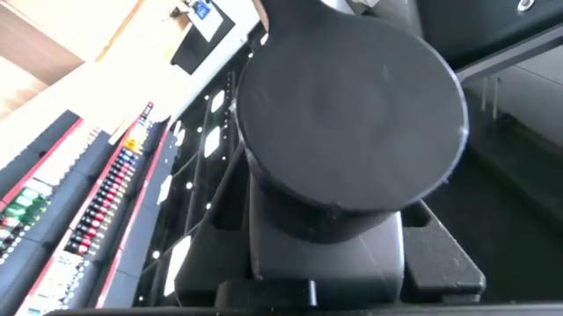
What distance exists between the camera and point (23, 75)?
2.794 feet

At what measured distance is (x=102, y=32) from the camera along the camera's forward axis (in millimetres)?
862

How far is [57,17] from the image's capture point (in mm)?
817

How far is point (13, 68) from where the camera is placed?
0.84 metres

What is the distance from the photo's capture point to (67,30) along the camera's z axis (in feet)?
2.75

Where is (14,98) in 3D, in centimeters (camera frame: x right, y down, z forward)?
(-72.9, -15.8, 78.3)

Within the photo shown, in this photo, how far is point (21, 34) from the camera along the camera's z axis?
81.1 centimetres

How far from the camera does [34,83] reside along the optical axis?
86.5 cm

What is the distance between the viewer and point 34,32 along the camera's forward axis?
0.81 meters

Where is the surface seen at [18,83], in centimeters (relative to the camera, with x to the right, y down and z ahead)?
(-75.1, -20.8, 81.8)

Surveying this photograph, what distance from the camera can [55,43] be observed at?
83.8cm
